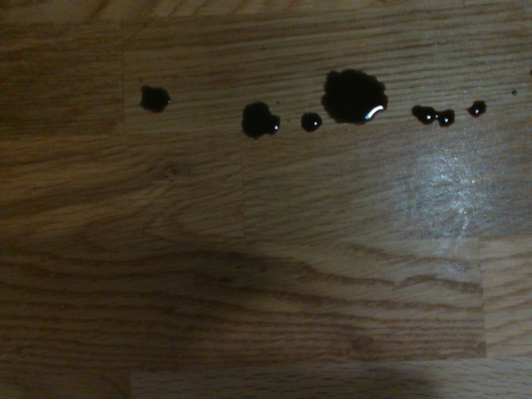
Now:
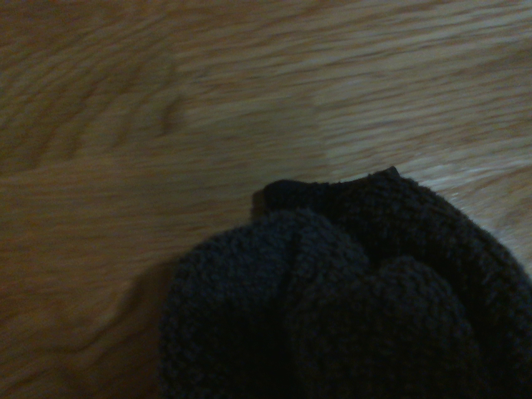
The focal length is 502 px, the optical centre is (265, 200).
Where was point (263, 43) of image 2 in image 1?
out of view
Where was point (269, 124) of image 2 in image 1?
out of view
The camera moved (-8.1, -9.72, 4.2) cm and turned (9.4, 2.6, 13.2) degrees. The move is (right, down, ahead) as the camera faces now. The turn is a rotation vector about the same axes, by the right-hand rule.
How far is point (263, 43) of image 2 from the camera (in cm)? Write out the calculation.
Match in image 1: out of view, so can't triangulate
Depth by eye ~ 20.4 cm
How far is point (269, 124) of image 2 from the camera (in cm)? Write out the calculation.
Match in image 1: out of view, so can't triangulate
Depth by eye ~ 19.7 cm
